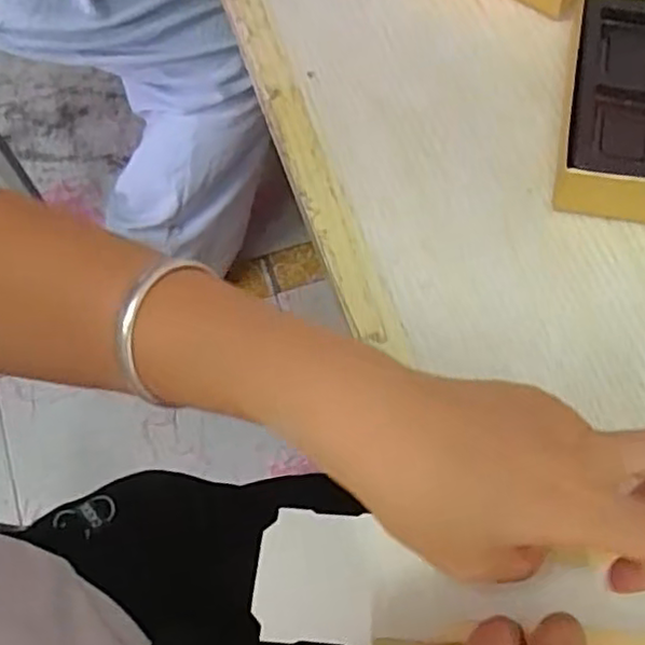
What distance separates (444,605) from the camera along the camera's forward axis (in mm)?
255

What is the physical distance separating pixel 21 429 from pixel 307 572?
90.6cm

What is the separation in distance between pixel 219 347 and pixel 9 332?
8.9 cm

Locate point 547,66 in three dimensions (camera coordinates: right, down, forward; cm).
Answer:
(12.2, -13.6, 37.3)

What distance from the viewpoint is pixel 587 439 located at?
0.725 feet

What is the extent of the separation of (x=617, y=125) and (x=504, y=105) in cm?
6.2

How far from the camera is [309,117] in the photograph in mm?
373

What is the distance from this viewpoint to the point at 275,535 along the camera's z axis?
0.275m

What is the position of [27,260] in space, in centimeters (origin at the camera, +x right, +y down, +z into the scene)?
(-11.1, -2.2, 28.1)

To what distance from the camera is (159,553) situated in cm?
49.9

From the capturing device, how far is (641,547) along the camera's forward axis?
20.3cm

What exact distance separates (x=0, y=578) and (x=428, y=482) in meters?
0.207

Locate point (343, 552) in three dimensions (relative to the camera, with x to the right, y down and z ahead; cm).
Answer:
(0.9, 9.4, 26.9)

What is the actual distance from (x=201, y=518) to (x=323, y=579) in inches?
10.47

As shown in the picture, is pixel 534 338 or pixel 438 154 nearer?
pixel 534 338

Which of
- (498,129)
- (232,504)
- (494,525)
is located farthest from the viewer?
(232,504)

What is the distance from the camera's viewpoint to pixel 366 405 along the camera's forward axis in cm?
22.1

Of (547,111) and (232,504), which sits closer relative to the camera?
(547,111)

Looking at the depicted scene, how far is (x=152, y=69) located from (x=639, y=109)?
0.680 metres

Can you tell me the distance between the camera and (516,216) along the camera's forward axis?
1.098 feet

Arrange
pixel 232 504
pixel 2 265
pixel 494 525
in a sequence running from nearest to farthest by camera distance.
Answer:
1. pixel 494 525
2. pixel 2 265
3. pixel 232 504

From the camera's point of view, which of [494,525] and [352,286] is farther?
[352,286]

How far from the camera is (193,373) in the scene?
25.7 centimetres
